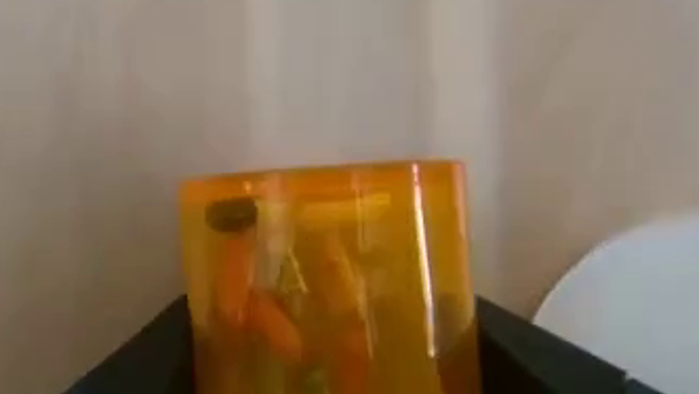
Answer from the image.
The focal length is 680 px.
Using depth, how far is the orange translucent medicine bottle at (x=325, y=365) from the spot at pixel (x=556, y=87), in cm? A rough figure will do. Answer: Somewhere around 7 cm.
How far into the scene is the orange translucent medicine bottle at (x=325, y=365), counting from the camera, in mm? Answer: 82 mm, roughly.
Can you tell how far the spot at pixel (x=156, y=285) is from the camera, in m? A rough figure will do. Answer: About 0.10 m from the camera.
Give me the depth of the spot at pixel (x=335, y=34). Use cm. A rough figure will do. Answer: The spot at pixel (x=335, y=34) sits about 11 cm away.
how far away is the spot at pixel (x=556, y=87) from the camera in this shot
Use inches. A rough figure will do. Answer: Somewhere near 5 in.
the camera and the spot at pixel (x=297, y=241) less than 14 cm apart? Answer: Yes
